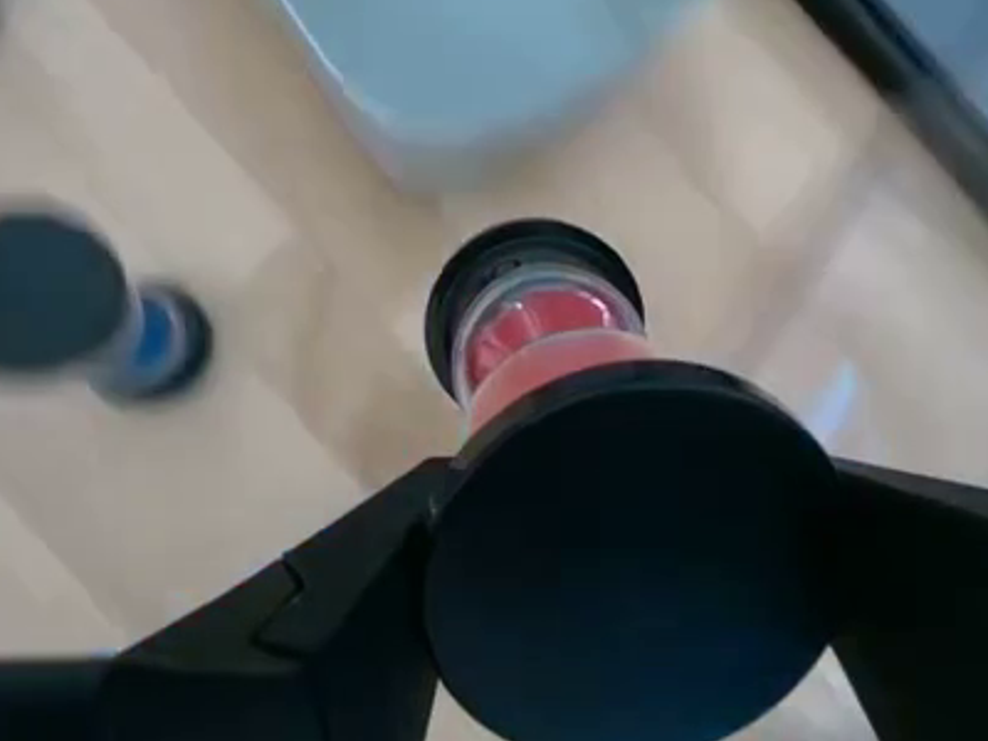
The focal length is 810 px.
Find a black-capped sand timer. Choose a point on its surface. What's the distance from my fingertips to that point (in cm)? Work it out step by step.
Where the fingertips would meet: pixel (638, 497), depth ≈ 10.9 cm
Black-capped sand timer: pixel (30, 302), depth ≈ 20.1 cm
Ahead = object depth - fingertip depth = 20.1 - 10.9 = 9.2 cm
Right of the fingertips ≈ -14.3 cm
Down from the fingertips ≈ -3.3 cm
Straight-line distance = √(ahead² + right² + down²) = √(9.2² + (-14.3)² + (-3.3)²) = 17.3 cm
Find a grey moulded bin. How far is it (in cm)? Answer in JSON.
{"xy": [475, 18], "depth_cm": 33.7}
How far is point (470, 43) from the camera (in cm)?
33.6
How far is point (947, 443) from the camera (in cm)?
35.4
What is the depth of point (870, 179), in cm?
36.4
